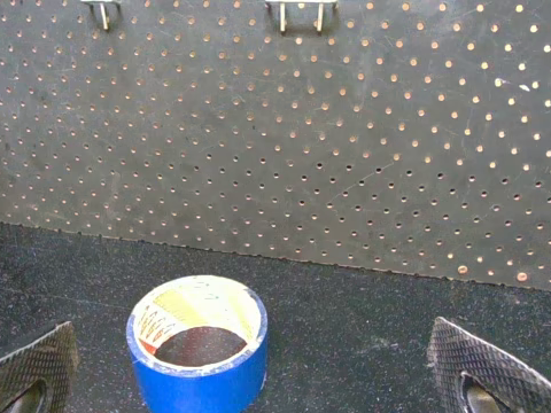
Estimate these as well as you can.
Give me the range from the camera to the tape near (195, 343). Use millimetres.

291 millimeters.

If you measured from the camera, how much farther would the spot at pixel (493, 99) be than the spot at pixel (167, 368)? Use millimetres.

85 millimeters.

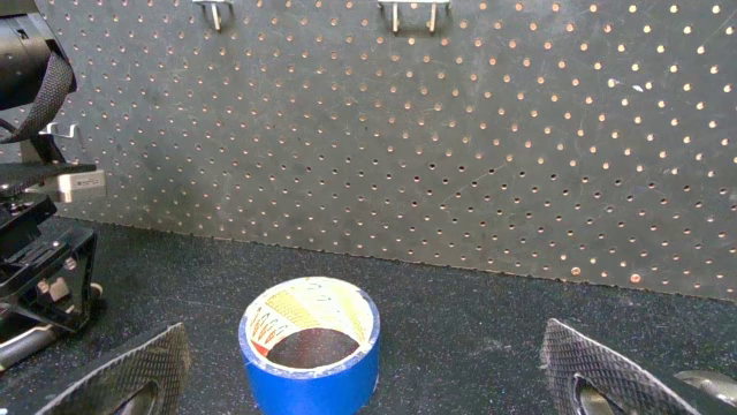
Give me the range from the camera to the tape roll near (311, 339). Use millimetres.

299 millimeters.

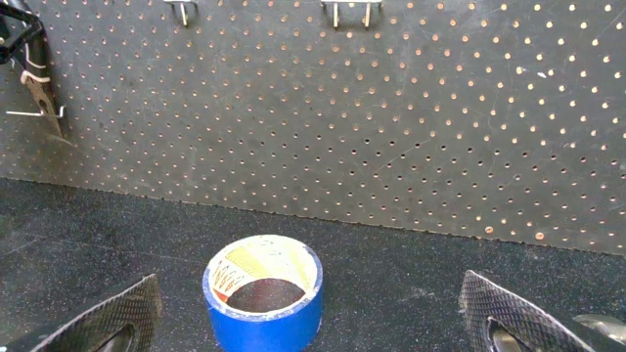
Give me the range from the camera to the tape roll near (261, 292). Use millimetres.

295 millimeters.

